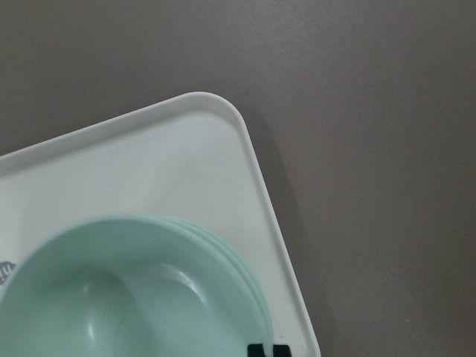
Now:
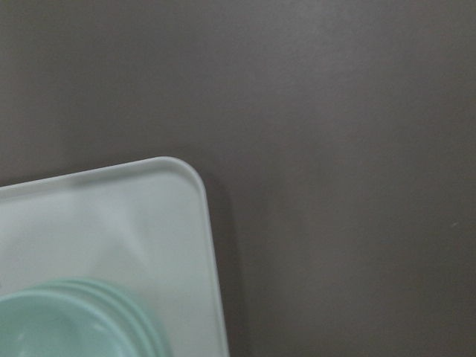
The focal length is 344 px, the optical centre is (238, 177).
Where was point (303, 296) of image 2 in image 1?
[368, 225]
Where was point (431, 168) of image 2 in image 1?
out of view
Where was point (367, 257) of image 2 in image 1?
[432, 171]
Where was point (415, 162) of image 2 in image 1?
[465, 63]
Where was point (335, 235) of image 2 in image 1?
[392, 153]
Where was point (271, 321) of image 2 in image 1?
[337, 258]
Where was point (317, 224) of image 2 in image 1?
[371, 144]
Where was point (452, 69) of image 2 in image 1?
out of view
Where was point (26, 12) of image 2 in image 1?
out of view
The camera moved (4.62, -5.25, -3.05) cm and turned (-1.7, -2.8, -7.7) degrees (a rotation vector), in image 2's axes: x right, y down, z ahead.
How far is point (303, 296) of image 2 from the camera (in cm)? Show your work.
In image 1: (368, 225)
Lens distortion: small
Corrected for the turn = (368, 225) rotated by (1.7, 2.8, 7.7) degrees = (380, 234)
Disparity in x = 380 - 303 = 77 px
Pixels from centre = 380 - 238 = 142 px
Depth = (focal length * move right - pixels from centre * move ahead) / disparity = (344 * 4.62 - 142 * (-3.05)) / 77 = (1589.28 - (-433.1)) / 77 = 2022.38 / 77 = 26.3 cm
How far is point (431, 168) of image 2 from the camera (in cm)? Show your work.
In image 1: out of view, so can't triangulate
Estimated depth ~ 25.8 cm
